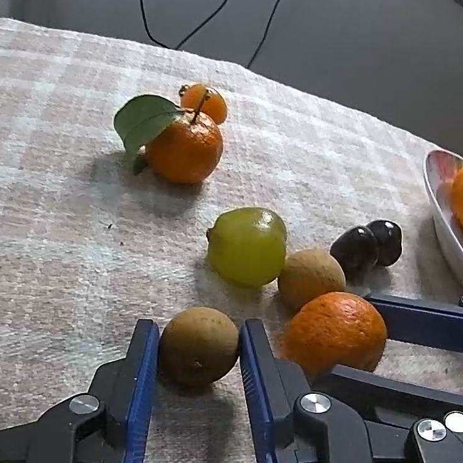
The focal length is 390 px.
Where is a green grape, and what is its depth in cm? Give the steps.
Pixel: (246, 240)
Endpoints: (246, 207), (246, 286)
Size in pixels = 286 - 207 = 79 px
Physical size ≈ 3.2 cm
Distance from the camera = focal length × physical size / size in pixels = 390 × 3.2 / 79 = 15.8 cm
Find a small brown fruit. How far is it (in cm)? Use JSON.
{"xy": [198, 348], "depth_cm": 11.4}
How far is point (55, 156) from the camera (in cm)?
17.3
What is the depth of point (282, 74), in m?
0.60
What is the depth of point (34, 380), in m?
0.11
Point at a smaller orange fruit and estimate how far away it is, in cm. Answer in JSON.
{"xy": [338, 328], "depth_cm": 12.1}
